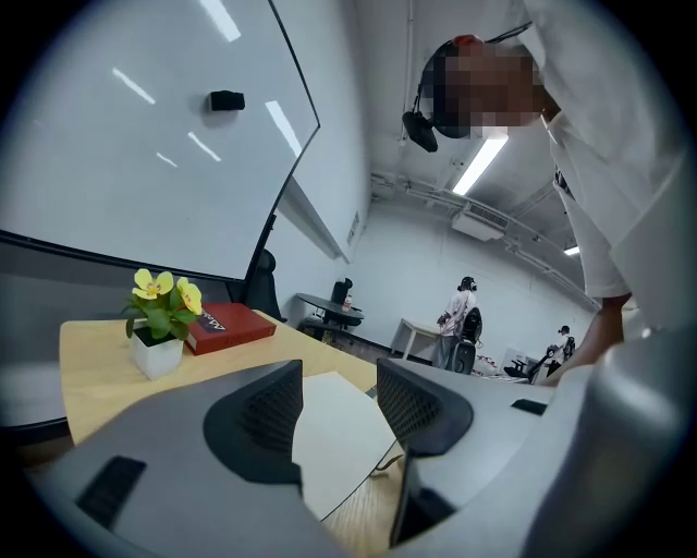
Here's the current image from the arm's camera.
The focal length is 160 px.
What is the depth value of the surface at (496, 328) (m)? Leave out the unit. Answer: 2.785
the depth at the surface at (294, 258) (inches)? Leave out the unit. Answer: 61.3
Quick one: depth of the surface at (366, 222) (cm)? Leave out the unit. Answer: 353.0
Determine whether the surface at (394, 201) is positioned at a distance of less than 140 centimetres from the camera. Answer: No.
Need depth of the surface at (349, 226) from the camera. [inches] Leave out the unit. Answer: 96.6
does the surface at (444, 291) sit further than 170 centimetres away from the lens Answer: Yes.
